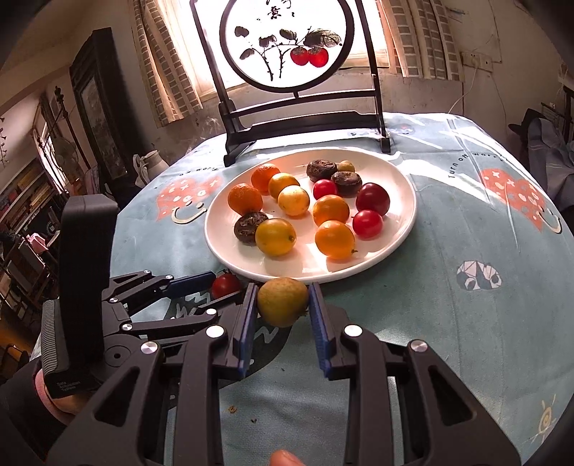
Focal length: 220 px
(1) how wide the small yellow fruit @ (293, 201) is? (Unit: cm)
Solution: 3.5
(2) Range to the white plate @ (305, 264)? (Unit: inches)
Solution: 8.3
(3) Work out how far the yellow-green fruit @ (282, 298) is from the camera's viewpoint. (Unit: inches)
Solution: 4.3
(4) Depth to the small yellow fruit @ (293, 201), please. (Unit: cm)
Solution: 25.0
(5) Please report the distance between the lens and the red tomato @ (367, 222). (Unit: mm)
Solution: 203
